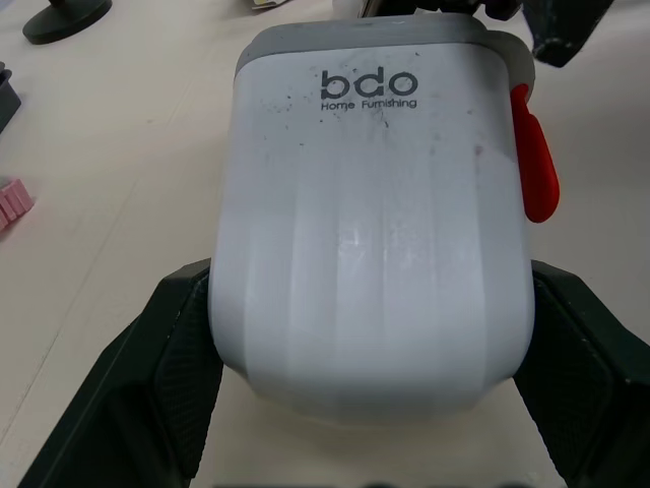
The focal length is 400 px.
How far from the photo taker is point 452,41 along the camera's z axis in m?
0.083

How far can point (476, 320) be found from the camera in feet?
0.213

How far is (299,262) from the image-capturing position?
0.070 metres

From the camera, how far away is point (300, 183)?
7.6 centimetres

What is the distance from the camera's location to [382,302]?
66 millimetres

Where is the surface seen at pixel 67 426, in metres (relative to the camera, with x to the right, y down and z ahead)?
(-0.036, 0.026, 0.055)

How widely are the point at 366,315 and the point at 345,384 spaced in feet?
0.039

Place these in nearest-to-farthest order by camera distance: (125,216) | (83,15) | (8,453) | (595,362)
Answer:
(595,362), (8,453), (125,216), (83,15)

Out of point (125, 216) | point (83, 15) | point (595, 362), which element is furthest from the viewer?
point (83, 15)

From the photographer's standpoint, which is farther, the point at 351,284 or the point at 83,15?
the point at 83,15

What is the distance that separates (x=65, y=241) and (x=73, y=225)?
0.038 ft

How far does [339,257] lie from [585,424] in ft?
0.157

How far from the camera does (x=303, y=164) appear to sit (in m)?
0.078

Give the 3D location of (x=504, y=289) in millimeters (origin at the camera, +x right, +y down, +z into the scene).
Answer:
(30, 8, 67)

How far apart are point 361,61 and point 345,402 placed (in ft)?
0.219

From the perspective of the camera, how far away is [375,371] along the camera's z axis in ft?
0.211

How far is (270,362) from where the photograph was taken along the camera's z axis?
67 millimetres

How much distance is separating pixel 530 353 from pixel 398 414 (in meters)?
0.030

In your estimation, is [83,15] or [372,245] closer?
[372,245]

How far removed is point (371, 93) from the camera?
0.265 feet

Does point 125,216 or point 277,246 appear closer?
point 277,246

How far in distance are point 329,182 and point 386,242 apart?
0.016m

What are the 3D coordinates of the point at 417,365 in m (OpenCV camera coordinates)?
(0.015, 0.020, 0.064)
